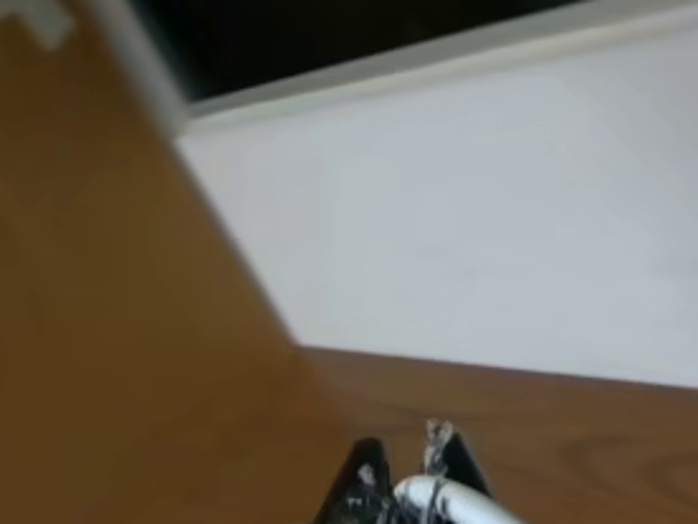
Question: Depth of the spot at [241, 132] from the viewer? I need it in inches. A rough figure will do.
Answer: Around 39 inches.

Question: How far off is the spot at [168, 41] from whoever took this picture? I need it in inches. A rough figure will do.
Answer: About 44 inches.

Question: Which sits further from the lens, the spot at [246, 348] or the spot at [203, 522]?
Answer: The spot at [246, 348] lies farther out.

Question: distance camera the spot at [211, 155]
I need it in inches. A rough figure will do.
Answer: 42 inches or so.

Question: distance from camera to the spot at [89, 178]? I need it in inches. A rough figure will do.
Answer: The depth is 41 inches.

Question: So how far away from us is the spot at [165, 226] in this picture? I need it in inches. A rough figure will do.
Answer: Around 43 inches.

